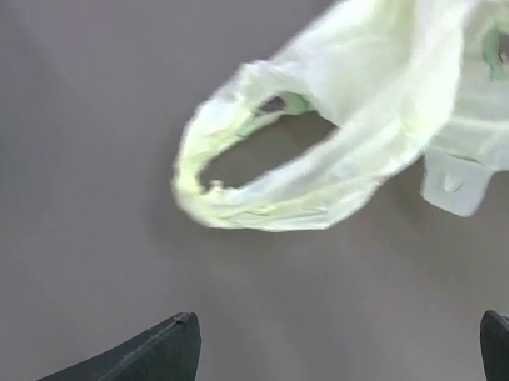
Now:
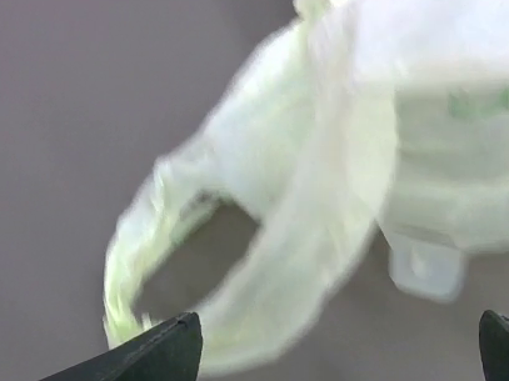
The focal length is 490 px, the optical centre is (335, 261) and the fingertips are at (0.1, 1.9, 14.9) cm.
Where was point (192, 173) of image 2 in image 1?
[277, 77]
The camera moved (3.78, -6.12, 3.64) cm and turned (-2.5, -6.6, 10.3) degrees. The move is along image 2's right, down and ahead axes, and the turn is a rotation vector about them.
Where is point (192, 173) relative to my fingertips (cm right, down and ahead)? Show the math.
Same point in image 1: (277, 77)
Lens distortion: small
With the camera's turn undone = (277, 77) rotated by (2.5, 6.6, -10.3) degrees = (299, 63)
Parallax in y = 63 - 173 = -110 px
Pixels from centre = 63 - 261 = -198 px
Depth = (focal length * move down - pixels from centre * move ahead) / parallax = (490 * (-6.12) - (-198) * 3.64) / (-110) = (-2998.8 - (-720.72)) / (-110) = -2278.08 / (-110) = 20.7 cm
Right of the camera = (x - centre x) * depth / focal length = (192 - 335) * 20.7 / 490 = -6.0 cm
Down from the camera = (y - centre y) * depth / focal length = (173 - 261) * 20.7 / 490 = -3.7 cm
From the fingertips = (right, down, depth) - fingertips = (-6.0, -3.7, 20.7) - (0.1, 1.9, 14.9) = (-6.1, -5.6, 5.8) cm
Between the fingers? no
